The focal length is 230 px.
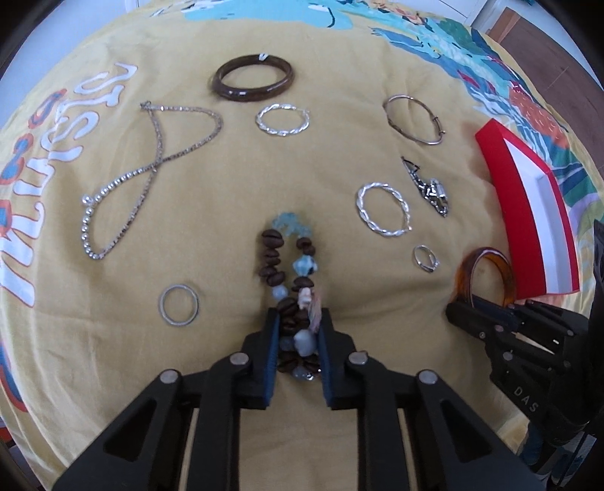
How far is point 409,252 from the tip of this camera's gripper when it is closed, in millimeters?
79

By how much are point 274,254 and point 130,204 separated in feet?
0.31

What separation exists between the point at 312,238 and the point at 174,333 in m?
0.09

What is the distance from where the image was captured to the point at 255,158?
13.4 centimetres

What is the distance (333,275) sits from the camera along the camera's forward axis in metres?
0.12

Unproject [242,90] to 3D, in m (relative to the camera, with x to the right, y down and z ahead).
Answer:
(-0.045, -0.132, 0.149)

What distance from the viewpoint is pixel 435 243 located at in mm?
142

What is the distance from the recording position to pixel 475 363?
0.398ft

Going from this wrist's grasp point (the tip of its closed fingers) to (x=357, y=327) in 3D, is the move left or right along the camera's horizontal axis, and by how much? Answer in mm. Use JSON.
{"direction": "right", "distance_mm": 31}

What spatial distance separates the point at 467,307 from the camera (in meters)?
0.12

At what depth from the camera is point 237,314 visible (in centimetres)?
10.5

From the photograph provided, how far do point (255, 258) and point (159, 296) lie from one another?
54 mm

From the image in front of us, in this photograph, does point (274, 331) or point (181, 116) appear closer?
point (274, 331)

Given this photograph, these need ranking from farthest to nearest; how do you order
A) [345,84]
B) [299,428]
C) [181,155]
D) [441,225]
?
[345,84], [441,225], [181,155], [299,428]

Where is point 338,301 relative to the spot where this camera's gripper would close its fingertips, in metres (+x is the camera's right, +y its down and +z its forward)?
(0.021, -0.011, -0.013)

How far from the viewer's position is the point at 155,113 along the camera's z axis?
0.13 m

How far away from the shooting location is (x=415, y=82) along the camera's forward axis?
20.6 cm

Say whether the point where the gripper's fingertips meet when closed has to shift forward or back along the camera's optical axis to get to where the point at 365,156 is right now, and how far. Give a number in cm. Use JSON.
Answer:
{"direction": "forward", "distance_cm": 2.2}

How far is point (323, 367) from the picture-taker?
0.269 feet

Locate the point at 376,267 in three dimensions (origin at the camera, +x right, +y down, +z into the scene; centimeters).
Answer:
(4.4, 0.7, 12.7)

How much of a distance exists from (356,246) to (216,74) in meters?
0.19

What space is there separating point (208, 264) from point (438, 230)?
0.504 feet

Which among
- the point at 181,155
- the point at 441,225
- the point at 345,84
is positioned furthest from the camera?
the point at 345,84

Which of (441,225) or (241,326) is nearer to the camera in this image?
(241,326)

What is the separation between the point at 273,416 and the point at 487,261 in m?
0.20

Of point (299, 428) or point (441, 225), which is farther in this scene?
point (441, 225)

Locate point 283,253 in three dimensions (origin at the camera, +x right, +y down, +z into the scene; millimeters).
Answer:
(-8, -1, 119)
